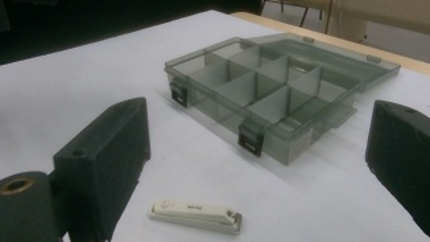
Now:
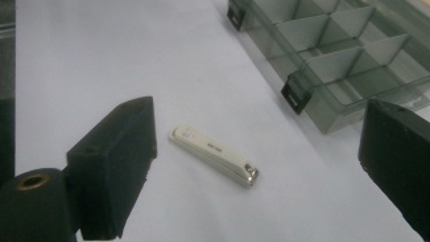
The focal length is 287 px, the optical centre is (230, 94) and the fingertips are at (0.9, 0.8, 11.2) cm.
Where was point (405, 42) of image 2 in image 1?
[321, 73]
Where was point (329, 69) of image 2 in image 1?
[271, 111]
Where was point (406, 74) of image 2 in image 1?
[332, 97]
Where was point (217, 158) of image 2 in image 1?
[199, 216]
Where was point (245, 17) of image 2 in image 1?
[188, 94]
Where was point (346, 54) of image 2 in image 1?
[279, 95]
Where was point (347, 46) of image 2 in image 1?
[278, 90]
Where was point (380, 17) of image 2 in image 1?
[296, 62]
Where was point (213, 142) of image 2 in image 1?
[191, 203]
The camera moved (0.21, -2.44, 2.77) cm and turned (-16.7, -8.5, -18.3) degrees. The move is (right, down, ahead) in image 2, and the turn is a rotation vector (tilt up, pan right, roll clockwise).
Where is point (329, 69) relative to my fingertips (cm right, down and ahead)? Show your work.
Match in image 1: (271, 111)
Lens distortion: small
Corrected for the turn = (271, 111) rotated by (16.7, 8.5, 18.3) degrees = (322, 47)
Disparity in y = 47 - 69 = -22 px
Pixels from centre = 47 - 94 = -47 px
Depth = (focal length * move down - pixels from centre * move ahead) / disparity = (287 * (-2.44) - (-47) * 2.77) / (-22) = (-700.28 - (-130.19)) / (-22) = -570.09 / (-22) = 25.9 cm
Right of the camera = (x - centre x) * depth / focal length = (329 - 230) * 25.9 / 287 = 8.9 cm
Down from the camera = (y - centre y) * depth / focal length = (69 - 94) * 25.9 / 287 = -2.3 cm
From the fingertips = (right, down, depth) - fingertips = (8.9, -2.3, 25.9) - (0.9, 0.8, 11.2) = (8.0, -3.1, 14.7) cm
If I closed now, would that point be between the fingertips? no
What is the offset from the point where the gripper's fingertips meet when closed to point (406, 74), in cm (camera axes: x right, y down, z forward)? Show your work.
Match in image 1: (332, 97)
Lens distortion: small
Corrected for the turn = (332, 97) rotated by (16.7, 8.5, 18.3) degrees = (393, 53)
Disparity in y = 53 - 74 = -21 px
Pixels from centre = 53 - 94 = -41 px
Depth = (focal length * move down - pixels from centre * move ahead) / disparity = (287 * (-2.44) - (-41) * 2.77) / (-21) = (-700.28 - (-113.57)) / (-21) = -586.71 / (-21) = 27.9 cm
Right of the camera: about 17.3 cm
Down from the camera: about -2.0 cm
From the fingertips = (right, down, depth) - fingertips = (17.3, -2.0, 27.9) - (0.9, 0.8, 11.2) = (16.4, -2.8, 16.7) cm
If I closed now, would that point be between the fingertips? no
